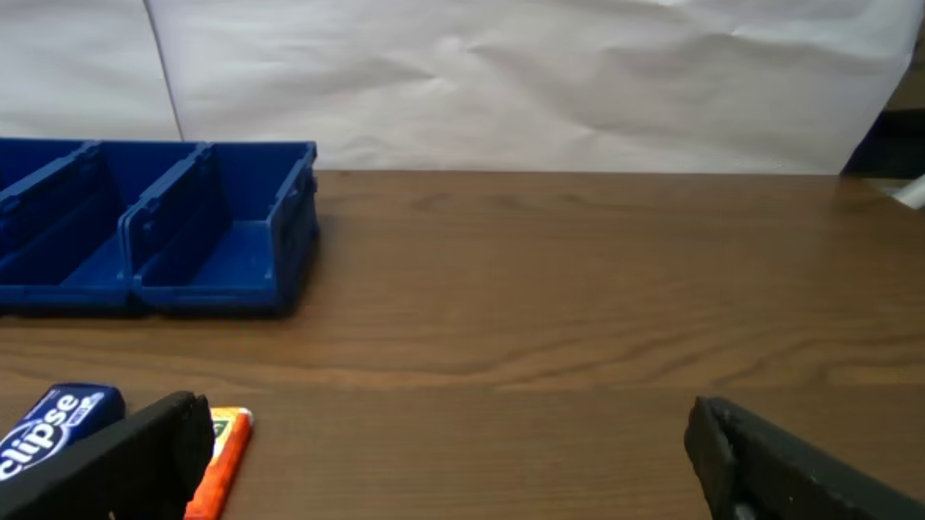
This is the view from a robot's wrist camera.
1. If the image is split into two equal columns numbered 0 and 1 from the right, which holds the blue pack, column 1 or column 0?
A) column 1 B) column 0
A)
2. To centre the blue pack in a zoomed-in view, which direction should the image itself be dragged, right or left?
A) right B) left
A)
